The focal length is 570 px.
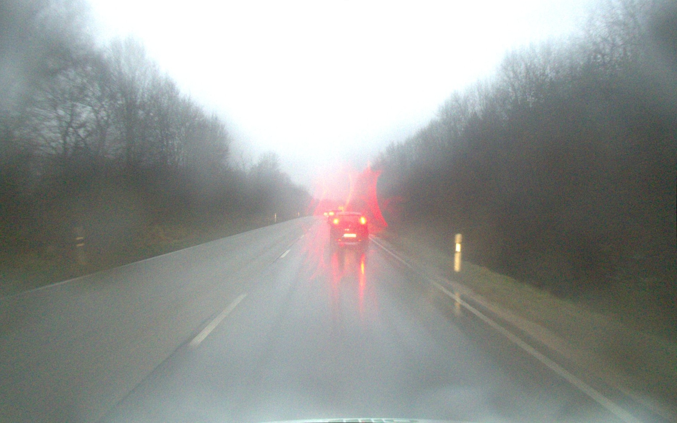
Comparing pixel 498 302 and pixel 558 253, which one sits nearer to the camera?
pixel 498 302

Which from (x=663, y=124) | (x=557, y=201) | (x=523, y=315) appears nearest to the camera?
(x=523, y=315)

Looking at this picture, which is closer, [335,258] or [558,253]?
[558,253]

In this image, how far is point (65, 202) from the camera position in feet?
77.8

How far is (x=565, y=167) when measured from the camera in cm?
1992

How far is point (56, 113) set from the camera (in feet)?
97.2

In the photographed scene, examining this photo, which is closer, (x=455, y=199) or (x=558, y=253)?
(x=558, y=253)

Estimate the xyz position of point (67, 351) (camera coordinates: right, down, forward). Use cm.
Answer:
(-301, 149, 620)

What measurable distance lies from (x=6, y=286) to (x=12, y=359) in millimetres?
5651

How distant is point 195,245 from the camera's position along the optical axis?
22998mm

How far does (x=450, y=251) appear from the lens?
14536 millimetres

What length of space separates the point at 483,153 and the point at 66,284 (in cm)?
2362

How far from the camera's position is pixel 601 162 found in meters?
18.9

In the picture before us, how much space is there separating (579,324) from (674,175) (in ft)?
34.2

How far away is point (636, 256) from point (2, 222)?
1823 cm

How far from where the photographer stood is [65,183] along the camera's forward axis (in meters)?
23.7

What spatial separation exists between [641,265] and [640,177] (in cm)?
292

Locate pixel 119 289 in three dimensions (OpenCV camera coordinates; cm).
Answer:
(-418, 144, 1058)

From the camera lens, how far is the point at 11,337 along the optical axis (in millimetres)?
6772

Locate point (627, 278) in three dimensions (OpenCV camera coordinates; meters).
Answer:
(7.26, 1.72, 14.59)

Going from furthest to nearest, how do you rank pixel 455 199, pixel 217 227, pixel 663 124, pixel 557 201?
pixel 217 227
pixel 455 199
pixel 557 201
pixel 663 124

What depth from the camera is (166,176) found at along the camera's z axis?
121ft

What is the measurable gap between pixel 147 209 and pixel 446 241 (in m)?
21.3
